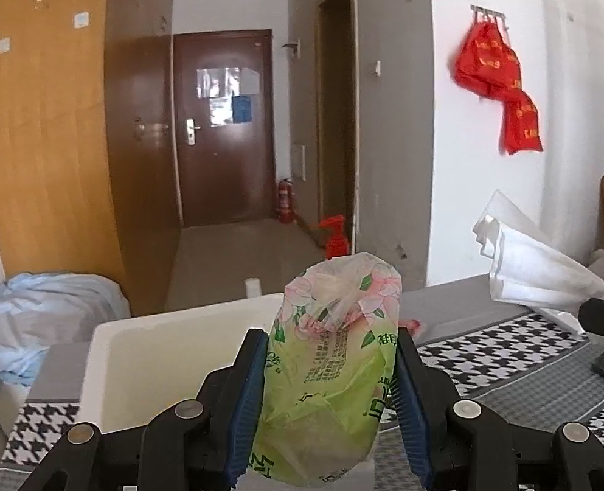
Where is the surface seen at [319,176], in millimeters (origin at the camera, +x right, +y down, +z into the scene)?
(135, -553, 2985)

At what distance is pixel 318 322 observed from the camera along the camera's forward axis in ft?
0.391

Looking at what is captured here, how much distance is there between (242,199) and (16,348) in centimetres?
317.3

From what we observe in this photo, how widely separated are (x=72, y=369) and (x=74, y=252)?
1017 millimetres

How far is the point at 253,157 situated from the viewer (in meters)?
3.827

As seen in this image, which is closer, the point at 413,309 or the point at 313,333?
the point at 313,333

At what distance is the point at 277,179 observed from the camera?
3963 mm

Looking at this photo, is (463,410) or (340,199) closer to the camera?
(463,410)

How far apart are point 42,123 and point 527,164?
2.129 metres

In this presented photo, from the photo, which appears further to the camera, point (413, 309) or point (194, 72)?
point (194, 72)

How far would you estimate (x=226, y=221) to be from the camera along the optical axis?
3.965 metres

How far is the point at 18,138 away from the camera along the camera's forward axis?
1.099 metres

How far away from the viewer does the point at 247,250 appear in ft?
10.299

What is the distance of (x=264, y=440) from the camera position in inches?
3.85

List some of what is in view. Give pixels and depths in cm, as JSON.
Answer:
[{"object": "green floral tissue pack", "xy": [329, 365], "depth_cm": 10.4}, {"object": "white foam box", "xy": [153, 365], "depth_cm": 29.8}]

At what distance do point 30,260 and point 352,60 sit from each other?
2.045 meters

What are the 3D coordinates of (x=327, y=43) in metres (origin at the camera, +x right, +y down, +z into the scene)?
(0.175, -1.531, 2.547)

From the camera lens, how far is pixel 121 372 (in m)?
0.262
